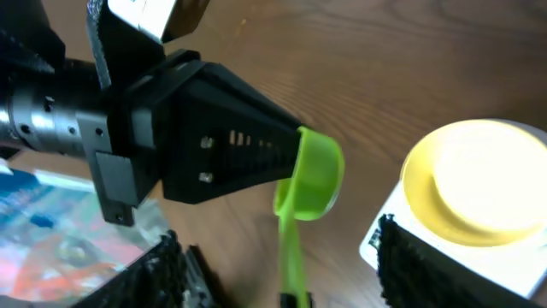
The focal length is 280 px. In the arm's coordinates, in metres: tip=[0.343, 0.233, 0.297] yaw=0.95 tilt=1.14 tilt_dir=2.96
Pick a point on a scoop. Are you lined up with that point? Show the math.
Scoop: at (306, 192)
Spot straight below the gripper: (288, 258)
Gap right in the image: about -0.003 m
Gap up in the image: about 0.032 m
Image right, in the arm's axes = (cos(yaw), sin(yaw)) = (cos(0.95), sin(0.95)) = (0.582, 0.813)
Image up, in the arm's axes = (-sin(yaw), cos(yaw)) = (-0.813, 0.582)
Move = gap right * image right + gap up * image up = -0.003 * (0.582, 0.813) + 0.032 * (-0.813, 0.582) = (-0.028, 0.016) m
New position = tip + move = (0.343, 0.233) + (-0.028, 0.016) = (0.315, 0.249) m
Distance to move = sqrt((-0.028)^2 + 0.016^2) = 0.032 m
Lined up (within 0.02 m)? 0.032 >= 0.02, so no
